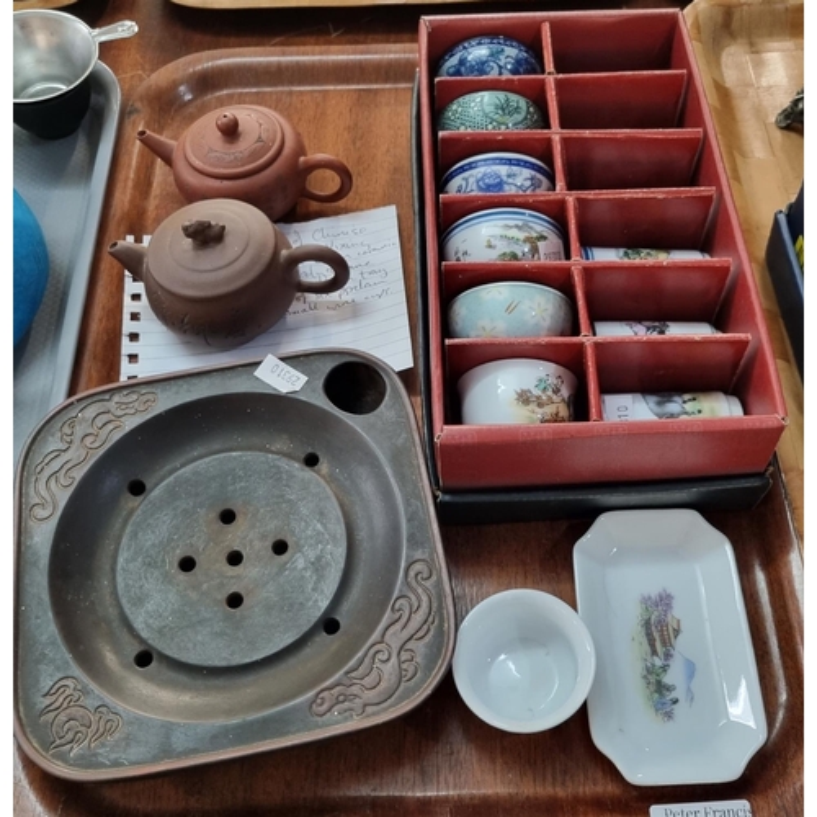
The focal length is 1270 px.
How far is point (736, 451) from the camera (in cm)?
58.4
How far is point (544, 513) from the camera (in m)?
0.616
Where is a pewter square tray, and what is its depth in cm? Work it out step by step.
Position in the image: (224, 569)
Edges: (15, 677), (420, 464)
Apparent span = sqrt((420 - 15)**2 + (677 - 464)**2) = 458 px
Physical span ~ 21.5 cm
Depth = focal length * physical span / apparent span = 1270 * 21.5 / 458 = 59.6 cm
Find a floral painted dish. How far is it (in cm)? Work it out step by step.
Position in the image: (669, 647)
Edges: (639, 510), (695, 781)
Apparent span = sqrt((695 - 639)**2 + (781 - 510)**2) = 277 px
Physical span ~ 12.9 cm
Depth = focal length * physical span / apparent span = 1270 * 12.9 / 277 = 59.1 cm
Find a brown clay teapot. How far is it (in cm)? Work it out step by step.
Position in the image: (224, 272)
Edges: (110, 254), (348, 278)
Apparent span = sqrt((348 - 110)**2 + (278 - 254)**2) = 239 px
Physical span ~ 12.4 cm
Depth = focal length * physical span / apparent span = 1270 * 12.4 / 239 = 65.9 cm
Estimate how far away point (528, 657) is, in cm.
58.3
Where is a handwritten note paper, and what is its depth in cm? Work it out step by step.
Position in the image: (308, 314)
Edges: (121, 357), (402, 275)
Apparent span = sqrt((402 - 121)**2 + (357 - 275)**2) = 293 px
Physical span ~ 16.1 cm
Depth = focal length * physical span / apparent span = 1270 * 16.1 / 293 = 69.8 cm
